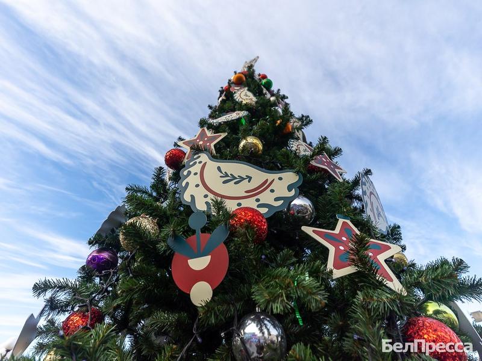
- 3D distance between the red glitter bauble at (81, 320) and the red and white ornament at (200, 260): 0.59m
- the red glitter bauble at (81, 320) depth (from camera): 1.32m
- the red and white ornament at (200, 260) depth (from camera): 1.21m
- sensor-to-teal and red star ornament at (342, 252) distance: 1.22m
- the decorative flat wooden ornament at (235, 185) camera range: 1.73m
